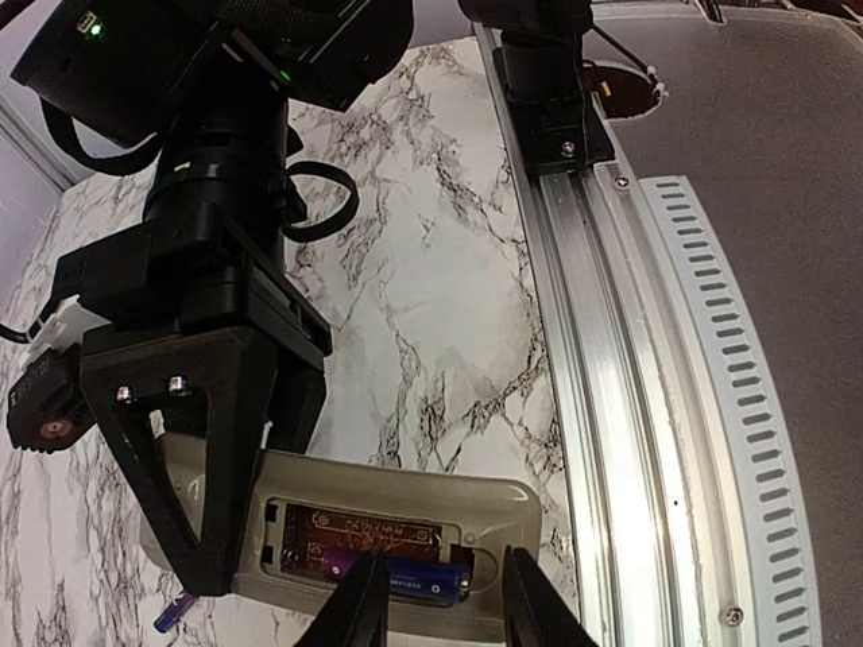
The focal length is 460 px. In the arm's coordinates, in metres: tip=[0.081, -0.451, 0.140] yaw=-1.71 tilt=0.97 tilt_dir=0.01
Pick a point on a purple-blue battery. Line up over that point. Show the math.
Purple-blue battery: at (414, 578)
Going straight down, the gripper lands at: (455, 570)
Error right in the picture ≈ -0.011 m
Error up in the picture ≈ -0.002 m
Picture right, in the arm's axes = (cos(yaw), sin(yaw)) = (cos(-1.71), sin(-1.71)) = (-0.139, -0.990)
Picture up, in the arm's axes = (-sin(yaw), cos(yaw)) = (0.990, -0.139)
Move = error right * picture right + error up * picture up = -0.011 * (-0.139, -0.990) + (-0.002) * (0.990, -0.139) = (0.000, 0.011) m
Target = tip + move = (0.081, -0.451) + (0.000, 0.011) = (0.081, -0.440) m
Length of the move = sqrt(0.000^2 + 0.011^2) = 0.011 m
Lined up to begin with (within 0.02 m)? 0.011 < 0.02, so yes
